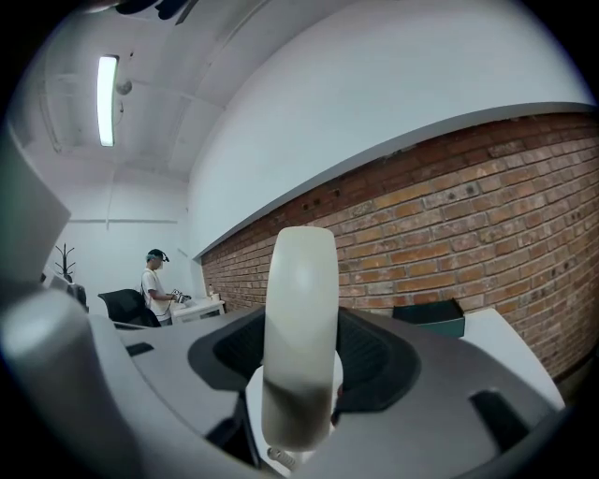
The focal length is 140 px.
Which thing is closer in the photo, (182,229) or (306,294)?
(306,294)

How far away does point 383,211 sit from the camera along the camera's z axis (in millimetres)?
536

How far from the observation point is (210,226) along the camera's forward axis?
4.581 ft

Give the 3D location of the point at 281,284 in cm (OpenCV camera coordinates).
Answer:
(-1.4, 3.1, 9.1)

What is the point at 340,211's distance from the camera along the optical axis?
0.655 metres

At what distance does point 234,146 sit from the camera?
1.058 meters

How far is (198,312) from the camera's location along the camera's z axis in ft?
4.335

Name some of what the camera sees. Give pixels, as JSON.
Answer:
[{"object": "handset", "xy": [178, 297]}]

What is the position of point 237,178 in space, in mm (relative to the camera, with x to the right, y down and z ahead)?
(-505, -469, 992)

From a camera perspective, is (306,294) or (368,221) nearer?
(306,294)

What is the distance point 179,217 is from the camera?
223.7 cm

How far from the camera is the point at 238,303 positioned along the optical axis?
132.5cm

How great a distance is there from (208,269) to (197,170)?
166.2 cm

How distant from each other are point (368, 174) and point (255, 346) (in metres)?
0.686

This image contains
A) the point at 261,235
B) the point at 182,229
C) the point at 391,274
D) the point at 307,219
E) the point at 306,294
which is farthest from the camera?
the point at 182,229

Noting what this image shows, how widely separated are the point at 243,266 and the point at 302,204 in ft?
2.658

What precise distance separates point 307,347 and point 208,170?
83.08 inches

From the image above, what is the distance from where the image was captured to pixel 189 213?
221.3 cm
